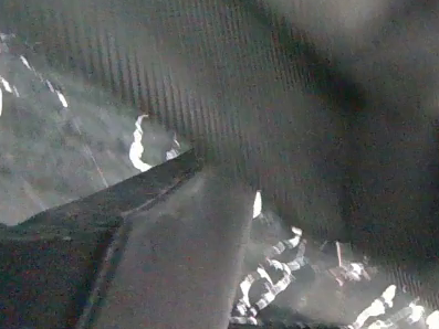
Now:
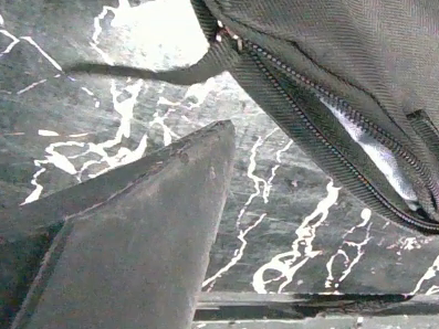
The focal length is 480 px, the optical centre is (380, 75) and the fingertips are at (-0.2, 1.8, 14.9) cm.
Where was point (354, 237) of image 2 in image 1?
[282, 259]
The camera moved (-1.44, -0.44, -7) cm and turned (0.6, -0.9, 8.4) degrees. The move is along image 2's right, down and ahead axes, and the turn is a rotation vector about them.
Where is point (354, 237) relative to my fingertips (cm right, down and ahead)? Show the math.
In image 1: (282, 259)
Lens distortion: small
With the camera's turn undone = (282, 259) rotated by (-0.6, 0.9, -8.4) degrees = (318, 276)
Parallax in y = 276 - 237 = 39 px
Pixels from centre = 276 - 75 = 201 px
Depth = (focal length × move down - pixels from centre × move ahead) / parallax = (480 × (-0.44) - 201 × (-7)) / 39 = (-211.2 - (-1407)) / 39 = 1195.8 / 39 = 30.7 cm
Right of the camera = (x - centre x) × depth / focal length = (354 - 380) × 30.7 / 480 = -1.7 cm
Down from the camera = (y - centre y) × depth / focal length = (237 - 75) × 30.7 / 480 = 10.4 cm
Offset = (right, down, depth) - fingertips = (-1.7, 10.4, 30.7) - (-0.2, 1.8, 14.9) = (-1.5, 8.6, 15.8) cm
Would the fingertips close on that exact spot? no
